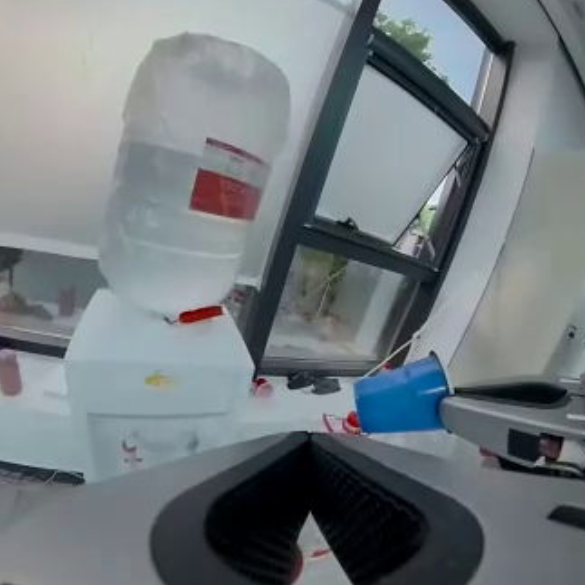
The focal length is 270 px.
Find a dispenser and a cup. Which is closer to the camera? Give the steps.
Dispenser: at (162, 379), depth: about 37.1 cm
Cup: at (399, 399), depth: about 20.3 cm
Depths: 20.3 < 37.1
Answer: cup
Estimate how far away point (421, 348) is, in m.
1.500
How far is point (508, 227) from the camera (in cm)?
115.5
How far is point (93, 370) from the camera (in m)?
0.316
